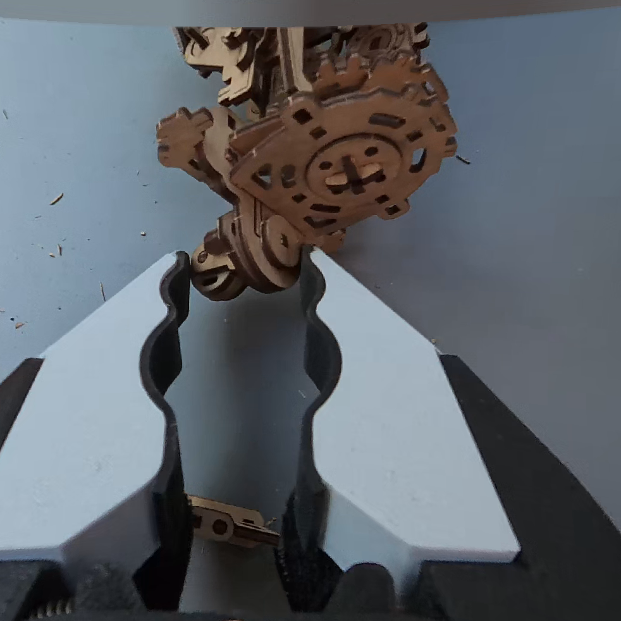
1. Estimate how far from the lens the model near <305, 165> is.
About 12.4 cm
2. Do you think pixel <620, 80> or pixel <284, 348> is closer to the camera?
Pixel <284, 348>
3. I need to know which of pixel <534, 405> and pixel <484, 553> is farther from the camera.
Pixel <534, 405>
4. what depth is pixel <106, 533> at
About 6.4 cm
